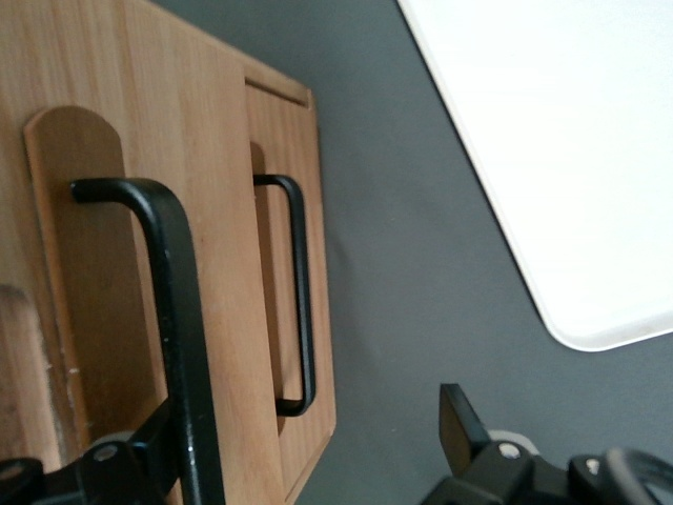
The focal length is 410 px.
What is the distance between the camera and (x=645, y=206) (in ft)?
1.016

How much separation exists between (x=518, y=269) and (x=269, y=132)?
0.774ft

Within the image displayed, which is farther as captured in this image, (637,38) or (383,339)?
(383,339)

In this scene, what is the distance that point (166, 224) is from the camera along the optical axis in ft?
0.391

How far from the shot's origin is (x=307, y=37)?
0.368 meters

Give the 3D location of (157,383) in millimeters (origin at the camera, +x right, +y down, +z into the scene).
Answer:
(-74, 53, 163)

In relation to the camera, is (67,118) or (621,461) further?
(67,118)

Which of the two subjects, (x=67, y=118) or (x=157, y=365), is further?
(x=157, y=365)

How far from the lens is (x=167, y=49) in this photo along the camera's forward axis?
0.176 meters

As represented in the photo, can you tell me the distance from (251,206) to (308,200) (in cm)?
12.2

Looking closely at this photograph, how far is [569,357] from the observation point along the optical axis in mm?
348

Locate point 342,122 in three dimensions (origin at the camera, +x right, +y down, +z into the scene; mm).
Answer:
(1, -120, 373)

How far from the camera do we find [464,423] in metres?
0.110

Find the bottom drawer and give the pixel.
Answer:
[283, 213]

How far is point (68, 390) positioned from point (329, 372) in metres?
0.301

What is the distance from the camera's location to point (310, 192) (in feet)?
1.204

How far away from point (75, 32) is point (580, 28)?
0.330m

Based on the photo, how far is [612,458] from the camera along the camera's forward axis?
0.091m
